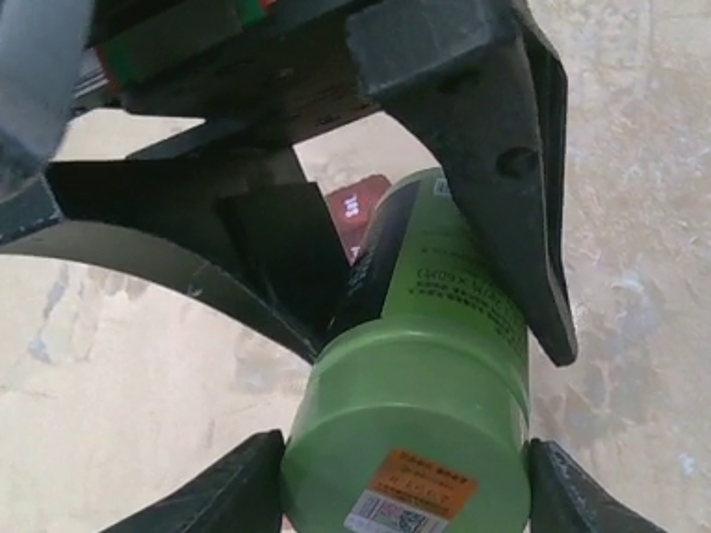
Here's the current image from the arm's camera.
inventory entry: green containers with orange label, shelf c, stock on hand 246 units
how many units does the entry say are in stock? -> the entry says 246 units are in stock.
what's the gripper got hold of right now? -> a green bottle
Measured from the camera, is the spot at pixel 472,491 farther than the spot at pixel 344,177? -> Nope
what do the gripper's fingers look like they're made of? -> black plastic, by the look of it
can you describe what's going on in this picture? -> a black gripper is closed around a green container with printed text on its side and an orange and white sticker on the end facing the camera. behind it is a pale, blotchy surface, with part of a dark red object with light lettering peeking out.
